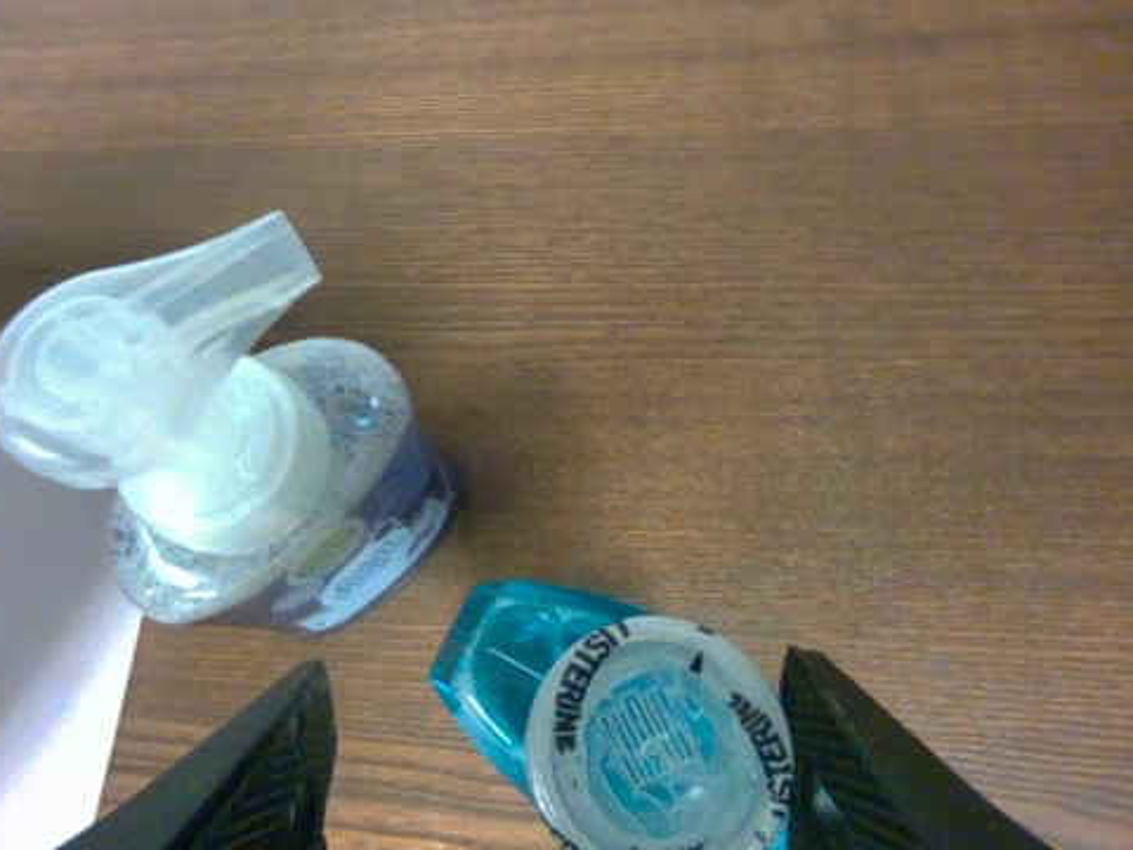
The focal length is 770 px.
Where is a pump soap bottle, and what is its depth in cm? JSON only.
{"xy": [263, 452], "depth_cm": 15.6}
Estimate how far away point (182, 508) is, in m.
0.153
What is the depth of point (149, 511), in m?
0.155
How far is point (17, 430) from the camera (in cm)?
11.9
